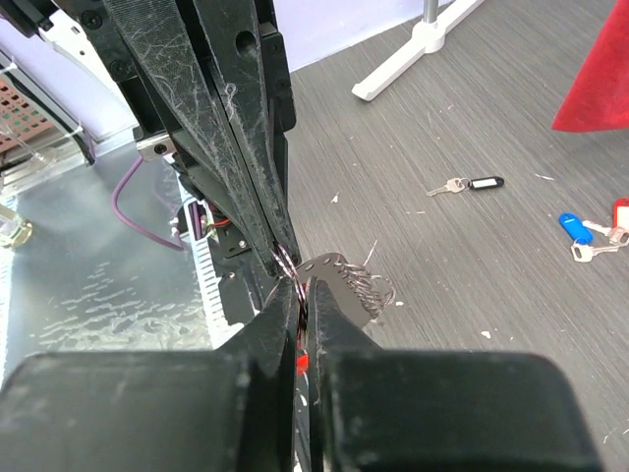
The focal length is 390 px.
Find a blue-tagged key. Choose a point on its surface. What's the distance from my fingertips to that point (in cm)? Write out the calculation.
Where the fingertips would meet: at (303, 286), depth ≈ 14.9 cm
Blue-tagged key: at (580, 233), depth ≈ 47.5 cm
Ahead = object depth - fingertip depth = 47.5 - 14.9 = 32.6 cm
Right of the fingertips ≈ 34.0 cm
Down from the fingertips ≈ -2.7 cm
Total distance = √(ahead² + right² + down²) = √(32.6² + 34.0² + (-2.7)²) = 47.2 cm
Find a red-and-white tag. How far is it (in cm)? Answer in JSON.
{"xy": [621, 206], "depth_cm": 47.3}
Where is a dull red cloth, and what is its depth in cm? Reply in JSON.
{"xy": [595, 105], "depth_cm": 38.4}
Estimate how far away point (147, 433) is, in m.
0.030
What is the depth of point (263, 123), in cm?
13.8
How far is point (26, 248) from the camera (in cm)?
70.1
